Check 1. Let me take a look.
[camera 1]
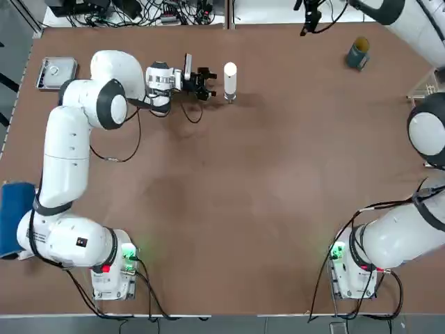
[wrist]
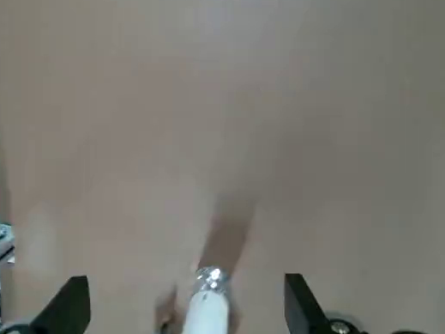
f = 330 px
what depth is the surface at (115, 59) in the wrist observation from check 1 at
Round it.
Roughly 0.47 m.
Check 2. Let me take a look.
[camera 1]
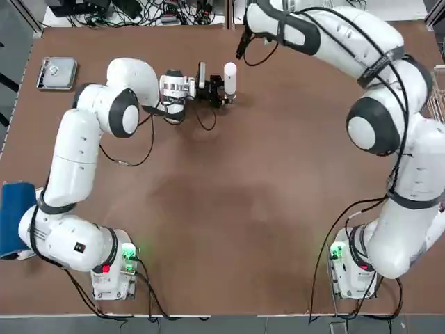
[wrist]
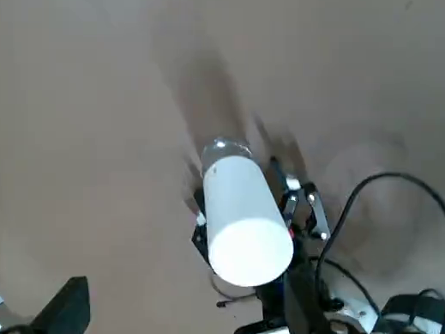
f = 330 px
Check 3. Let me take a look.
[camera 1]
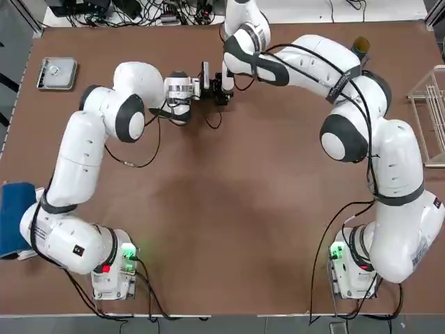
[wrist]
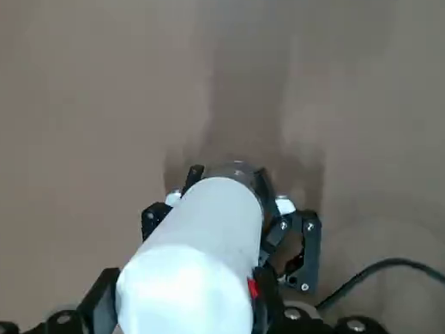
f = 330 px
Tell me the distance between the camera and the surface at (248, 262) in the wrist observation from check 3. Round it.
About 0.14 m.
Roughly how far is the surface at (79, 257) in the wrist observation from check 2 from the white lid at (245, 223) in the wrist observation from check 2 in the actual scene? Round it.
Looks like 0.30 m.
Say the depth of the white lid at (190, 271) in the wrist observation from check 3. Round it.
I'd estimate 0.13 m.
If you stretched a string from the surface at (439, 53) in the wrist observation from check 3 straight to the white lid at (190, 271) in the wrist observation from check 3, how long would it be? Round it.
Roughly 0.25 m in a straight line.
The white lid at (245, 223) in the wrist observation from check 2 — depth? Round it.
I'd estimate 0.22 m.
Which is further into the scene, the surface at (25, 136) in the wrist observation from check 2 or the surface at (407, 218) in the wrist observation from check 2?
The surface at (407, 218) in the wrist observation from check 2, it's more distant.
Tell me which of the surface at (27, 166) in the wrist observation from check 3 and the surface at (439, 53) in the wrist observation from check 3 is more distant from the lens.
Farther: the surface at (27, 166) in the wrist observation from check 3
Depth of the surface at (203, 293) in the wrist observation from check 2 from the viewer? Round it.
The camera is 0.46 m from the surface at (203, 293) in the wrist observation from check 2.
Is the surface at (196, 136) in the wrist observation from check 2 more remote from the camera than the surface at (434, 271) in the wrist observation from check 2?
Nope
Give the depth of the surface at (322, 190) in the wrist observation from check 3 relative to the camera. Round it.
0.30 m, roughly.
